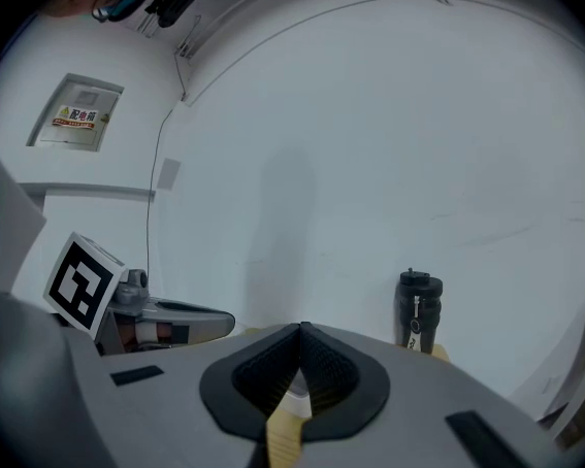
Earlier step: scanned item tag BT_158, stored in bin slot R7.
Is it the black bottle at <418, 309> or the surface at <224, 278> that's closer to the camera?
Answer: The black bottle at <418, 309>
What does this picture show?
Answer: A wide-angle view from a gripper shows its dark fingertips in front, a bottle standing near a plain wall, another gripper with a patterned marker on the left, and an electrical box up on the wall.
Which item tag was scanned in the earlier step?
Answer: BT_158
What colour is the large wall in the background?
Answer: The wall is white.
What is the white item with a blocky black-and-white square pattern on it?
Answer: A fiducial marker cube
